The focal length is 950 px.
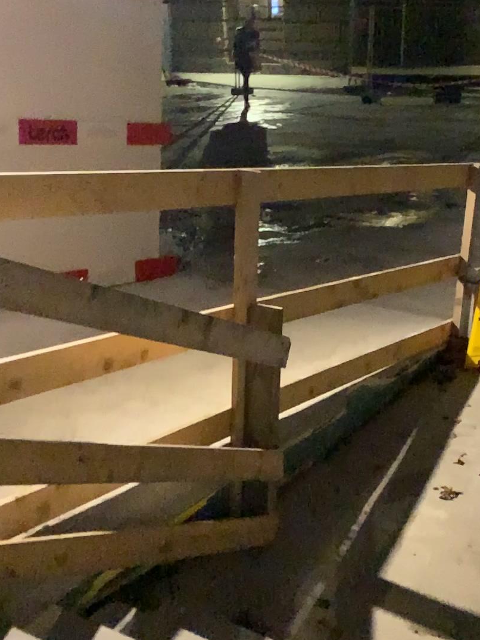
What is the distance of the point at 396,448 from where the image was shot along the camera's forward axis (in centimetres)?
468

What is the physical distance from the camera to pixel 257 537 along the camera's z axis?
3.78m

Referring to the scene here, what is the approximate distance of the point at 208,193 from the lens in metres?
3.43

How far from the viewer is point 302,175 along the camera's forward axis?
13.5ft

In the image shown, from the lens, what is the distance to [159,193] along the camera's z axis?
320 centimetres

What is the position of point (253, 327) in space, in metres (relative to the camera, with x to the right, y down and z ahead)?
(0.05, 0.03, 3.66)

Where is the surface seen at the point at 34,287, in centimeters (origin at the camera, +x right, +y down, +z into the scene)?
(-54, -9, 256)

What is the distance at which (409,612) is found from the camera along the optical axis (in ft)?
11.4

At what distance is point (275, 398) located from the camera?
165 inches

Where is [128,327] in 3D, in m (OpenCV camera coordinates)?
(-0.34, 0.02, 2.90)

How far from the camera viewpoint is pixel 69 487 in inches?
115

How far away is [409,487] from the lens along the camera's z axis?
14.3ft
